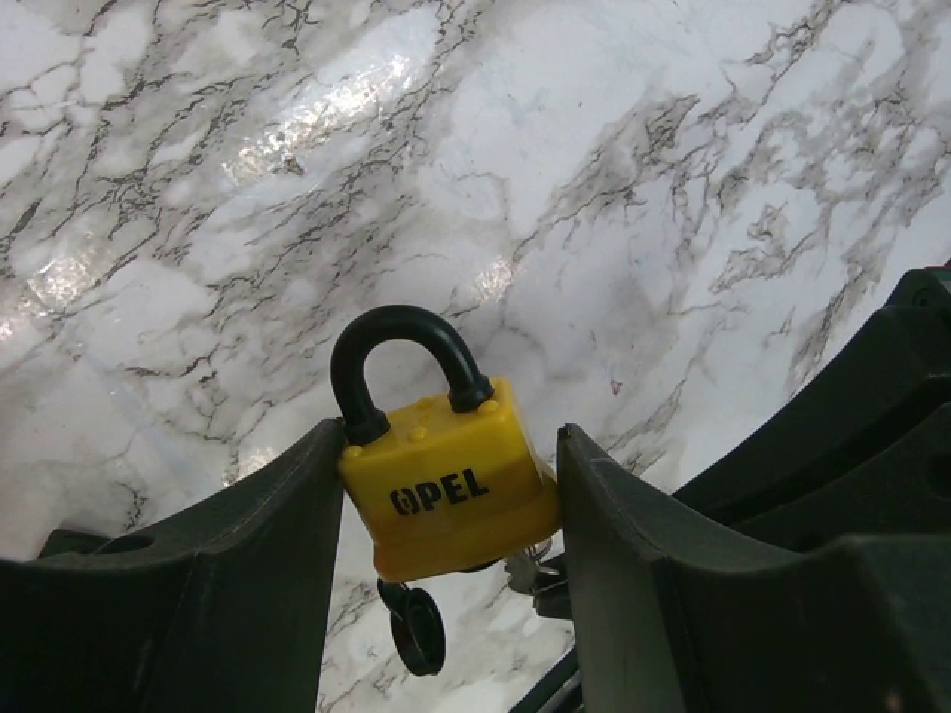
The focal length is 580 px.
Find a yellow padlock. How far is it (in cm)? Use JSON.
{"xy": [450, 489], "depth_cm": 13.1}
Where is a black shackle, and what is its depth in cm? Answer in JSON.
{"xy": [391, 323], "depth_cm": 12.6}
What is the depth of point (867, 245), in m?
0.377
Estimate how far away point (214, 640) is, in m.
0.071
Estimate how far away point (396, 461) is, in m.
0.129
